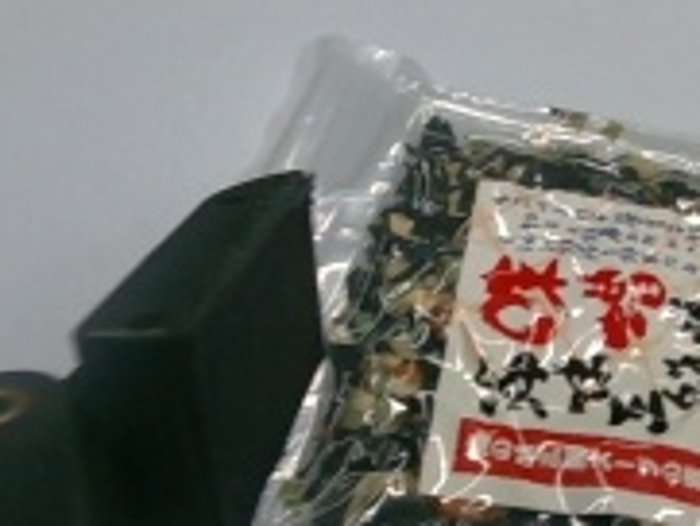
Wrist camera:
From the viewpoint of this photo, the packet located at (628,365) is 19.9 cm away.
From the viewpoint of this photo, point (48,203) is 26.0 cm away.
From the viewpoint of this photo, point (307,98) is 27.3 cm away.
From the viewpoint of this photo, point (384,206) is 23.8 cm away.
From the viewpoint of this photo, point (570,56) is 30.0 cm away.
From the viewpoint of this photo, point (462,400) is 19.7 cm away.
